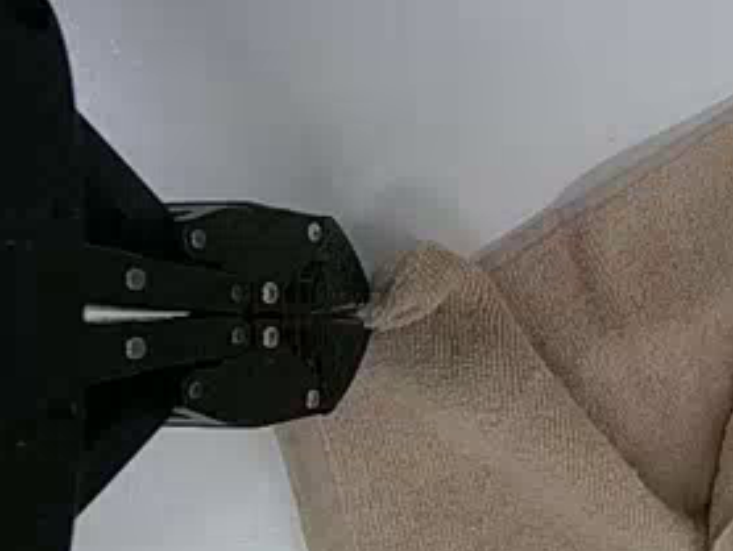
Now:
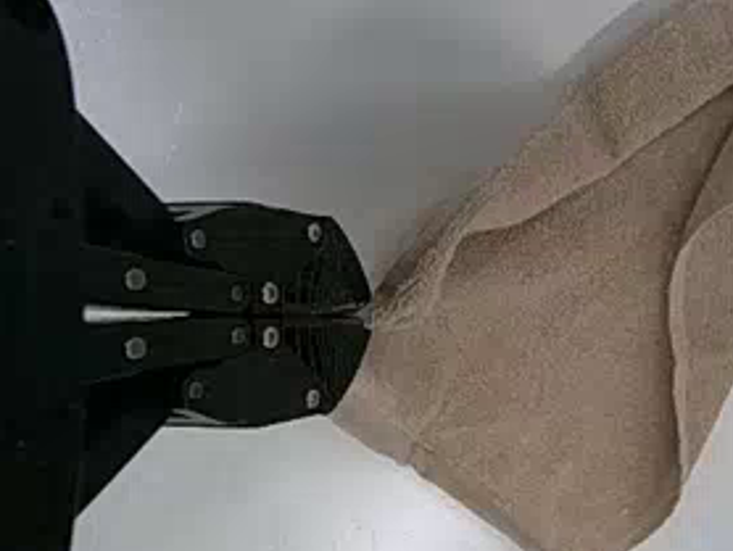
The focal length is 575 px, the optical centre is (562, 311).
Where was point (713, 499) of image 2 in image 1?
out of view
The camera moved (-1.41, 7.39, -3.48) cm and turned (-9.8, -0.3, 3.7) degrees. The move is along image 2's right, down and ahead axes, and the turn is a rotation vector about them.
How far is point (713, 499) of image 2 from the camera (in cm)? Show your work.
In image 1: out of view, so can't triangulate
Depth by eye: about 40.7 cm
